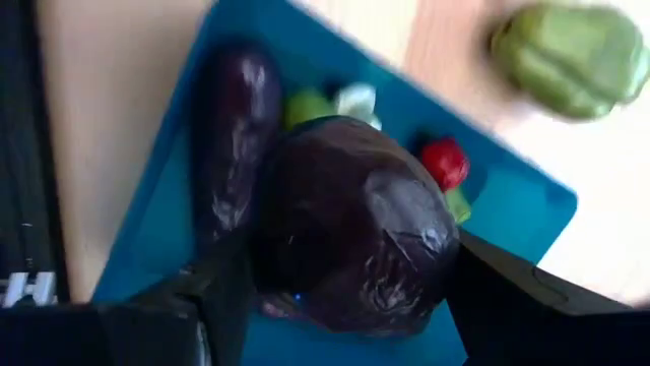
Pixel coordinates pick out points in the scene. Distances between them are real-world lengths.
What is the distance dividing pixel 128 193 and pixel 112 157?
0.080 ft

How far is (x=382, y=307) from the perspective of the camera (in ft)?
0.26

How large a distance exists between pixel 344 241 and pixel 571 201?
0.710 ft

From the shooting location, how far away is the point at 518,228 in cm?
24.8

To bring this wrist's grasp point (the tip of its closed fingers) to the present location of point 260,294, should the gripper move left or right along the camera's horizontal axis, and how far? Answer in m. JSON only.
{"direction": "left", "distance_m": 0.027}

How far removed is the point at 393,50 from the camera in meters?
0.21

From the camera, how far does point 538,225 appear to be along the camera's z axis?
9.31 inches

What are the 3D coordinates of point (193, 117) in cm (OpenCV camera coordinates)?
(-6.4, -3.3, 16.2)

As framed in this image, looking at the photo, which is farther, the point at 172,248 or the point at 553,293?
the point at 172,248

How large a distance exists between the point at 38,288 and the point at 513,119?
13.69 inches

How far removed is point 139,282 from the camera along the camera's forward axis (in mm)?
209

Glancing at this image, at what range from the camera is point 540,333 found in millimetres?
63

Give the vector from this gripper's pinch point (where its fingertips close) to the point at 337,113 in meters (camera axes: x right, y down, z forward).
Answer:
(-0.003, -0.059, 0.084)

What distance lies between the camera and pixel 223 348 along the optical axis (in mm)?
65

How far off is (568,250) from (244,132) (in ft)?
1.24

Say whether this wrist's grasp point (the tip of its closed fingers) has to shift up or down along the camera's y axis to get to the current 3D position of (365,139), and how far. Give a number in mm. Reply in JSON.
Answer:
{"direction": "up", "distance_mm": 30}

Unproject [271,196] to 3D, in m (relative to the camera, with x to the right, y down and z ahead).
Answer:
(-0.014, 0.003, 0.089)

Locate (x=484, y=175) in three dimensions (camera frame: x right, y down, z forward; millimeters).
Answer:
(134, -7, 275)

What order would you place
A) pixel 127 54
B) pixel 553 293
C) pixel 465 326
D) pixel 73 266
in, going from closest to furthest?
pixel 553 293 < pixel 465 326 < pixel 127 54 < pixel 73 266

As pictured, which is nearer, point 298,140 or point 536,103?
point 298,140

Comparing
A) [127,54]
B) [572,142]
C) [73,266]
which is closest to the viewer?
[127,54]

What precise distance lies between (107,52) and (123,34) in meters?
0.01

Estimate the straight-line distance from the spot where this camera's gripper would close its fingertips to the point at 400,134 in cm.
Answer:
14.5

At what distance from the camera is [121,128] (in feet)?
0.60

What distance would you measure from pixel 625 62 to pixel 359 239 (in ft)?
0.74

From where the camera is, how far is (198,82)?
0.507ft

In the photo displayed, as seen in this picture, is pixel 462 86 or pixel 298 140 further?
pixel 462 86
